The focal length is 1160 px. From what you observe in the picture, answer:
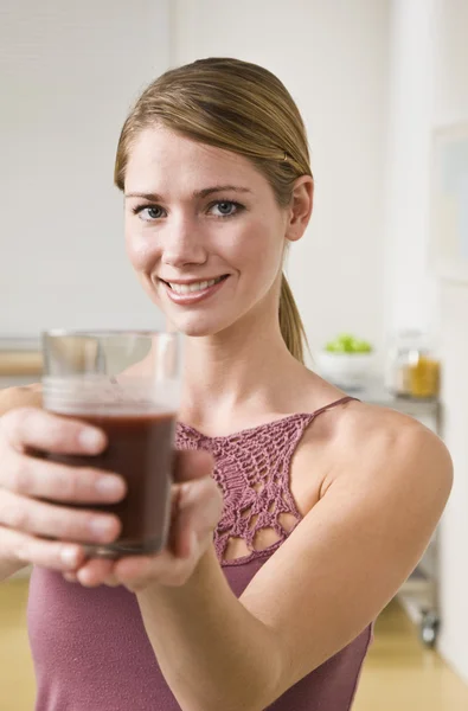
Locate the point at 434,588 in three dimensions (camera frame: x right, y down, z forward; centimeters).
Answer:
(76, 88, 437)

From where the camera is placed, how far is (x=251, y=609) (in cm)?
119

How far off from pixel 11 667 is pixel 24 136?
2376mm

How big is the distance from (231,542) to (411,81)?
3642 millimetres

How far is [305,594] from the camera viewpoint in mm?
1230

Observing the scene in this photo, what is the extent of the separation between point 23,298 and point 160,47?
4.22 feet

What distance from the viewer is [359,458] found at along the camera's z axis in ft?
4.75

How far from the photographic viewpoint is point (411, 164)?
15.7ft

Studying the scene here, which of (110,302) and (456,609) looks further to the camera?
(110,302)

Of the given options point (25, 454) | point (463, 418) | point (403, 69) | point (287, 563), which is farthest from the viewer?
point (403, 69)

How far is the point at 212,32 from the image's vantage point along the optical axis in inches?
202

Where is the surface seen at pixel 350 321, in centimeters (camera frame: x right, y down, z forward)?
(53, -15, 526)

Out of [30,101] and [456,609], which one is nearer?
[456,609]

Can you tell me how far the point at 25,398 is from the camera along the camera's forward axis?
5.21 ft

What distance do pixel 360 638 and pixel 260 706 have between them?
34cm

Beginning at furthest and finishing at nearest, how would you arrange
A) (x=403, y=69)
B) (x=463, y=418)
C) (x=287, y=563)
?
(x=403, y=69) > (x=463, y=418) > (x=287, y=563)

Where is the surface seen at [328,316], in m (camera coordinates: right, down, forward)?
(0.43, -0.17, 5.24)

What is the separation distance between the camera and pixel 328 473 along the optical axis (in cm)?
146

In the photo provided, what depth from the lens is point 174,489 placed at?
32.7 inches

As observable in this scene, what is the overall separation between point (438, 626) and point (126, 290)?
2.09 meters

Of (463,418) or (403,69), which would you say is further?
(403,69)

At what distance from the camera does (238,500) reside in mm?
1510

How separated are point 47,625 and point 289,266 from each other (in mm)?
3844
